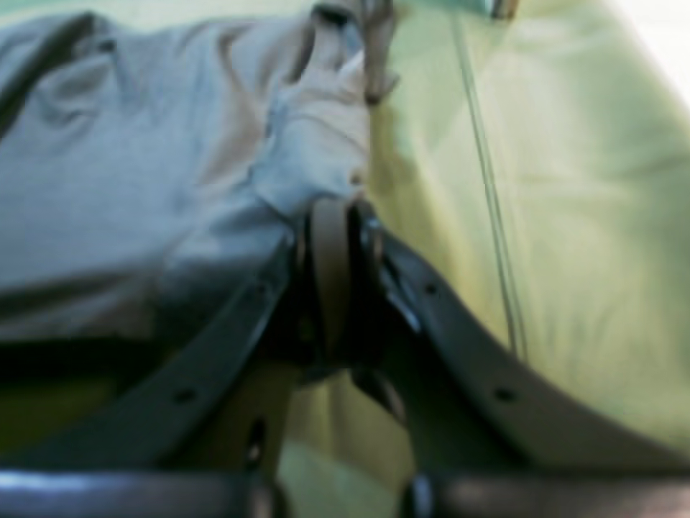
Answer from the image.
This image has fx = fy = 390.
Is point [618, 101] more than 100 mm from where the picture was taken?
yes
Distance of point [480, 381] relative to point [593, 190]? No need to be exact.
Roughly 302 mm in a straight line.
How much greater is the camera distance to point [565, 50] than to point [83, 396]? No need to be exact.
Depth difference is 135 mm.
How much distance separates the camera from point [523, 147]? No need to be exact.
Roughly 326 mm from the viewpoint.
